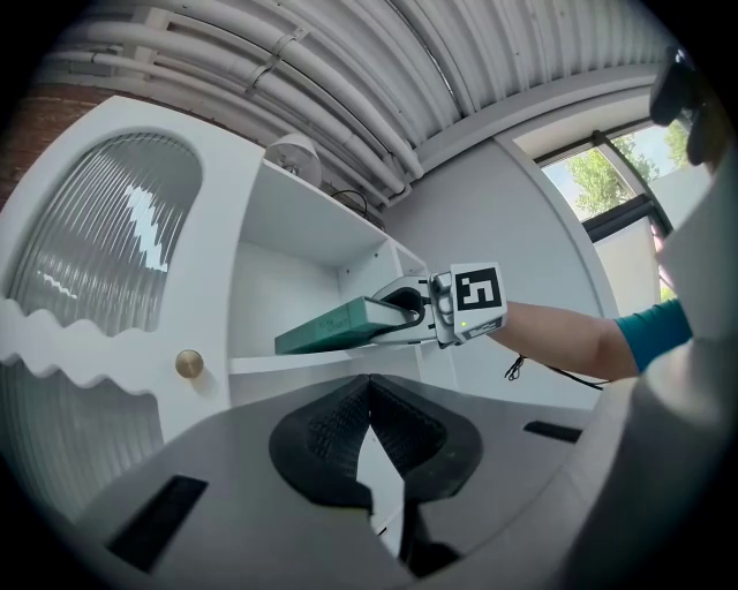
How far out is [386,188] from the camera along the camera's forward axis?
1.07 metres

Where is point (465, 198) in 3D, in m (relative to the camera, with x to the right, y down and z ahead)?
(0.638, -0.619, 0.978)

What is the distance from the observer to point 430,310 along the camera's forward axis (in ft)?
0.77

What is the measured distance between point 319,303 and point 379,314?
1.175ft

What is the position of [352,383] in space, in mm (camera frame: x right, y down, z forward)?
(-9, 52, 93)

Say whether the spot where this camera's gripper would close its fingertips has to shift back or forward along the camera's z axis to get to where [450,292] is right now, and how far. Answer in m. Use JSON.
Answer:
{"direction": "forward", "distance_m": 0.107}

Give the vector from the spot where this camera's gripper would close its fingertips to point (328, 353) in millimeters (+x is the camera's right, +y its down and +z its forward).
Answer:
(-62, 28, 113)

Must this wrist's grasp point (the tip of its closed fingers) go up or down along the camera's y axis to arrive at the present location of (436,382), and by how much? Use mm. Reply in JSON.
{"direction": "down", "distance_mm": 304}

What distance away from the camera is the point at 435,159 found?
1.02 meters

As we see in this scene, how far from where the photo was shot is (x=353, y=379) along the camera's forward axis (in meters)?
0.10

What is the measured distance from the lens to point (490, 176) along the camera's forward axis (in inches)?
34.28

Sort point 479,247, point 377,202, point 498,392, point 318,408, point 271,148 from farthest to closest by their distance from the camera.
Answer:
point 377,202, point 479,247, point 498,392, point 271,148, point 318,408

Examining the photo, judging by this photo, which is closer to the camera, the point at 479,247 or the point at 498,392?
the point at 498,392

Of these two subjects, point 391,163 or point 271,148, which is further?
point 391,163

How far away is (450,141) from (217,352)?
155.8 cm

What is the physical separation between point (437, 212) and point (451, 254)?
0.33m

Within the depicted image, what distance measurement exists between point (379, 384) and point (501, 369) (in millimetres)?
1015

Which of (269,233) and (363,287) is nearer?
(269,233)

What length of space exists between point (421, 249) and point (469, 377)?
85.6cm

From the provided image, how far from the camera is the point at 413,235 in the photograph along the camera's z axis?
1.20m

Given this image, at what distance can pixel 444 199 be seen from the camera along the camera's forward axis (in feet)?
3.52

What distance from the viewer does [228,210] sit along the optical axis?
0.509 feet

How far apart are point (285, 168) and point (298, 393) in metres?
0.61

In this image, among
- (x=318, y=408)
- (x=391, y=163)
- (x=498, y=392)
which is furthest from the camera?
(x=391, y=163)

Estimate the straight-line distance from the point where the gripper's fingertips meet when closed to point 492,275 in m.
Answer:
0.17

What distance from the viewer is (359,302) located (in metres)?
0.21

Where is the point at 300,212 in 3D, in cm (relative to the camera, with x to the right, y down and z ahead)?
(-15.4, -18.2, 36.0)
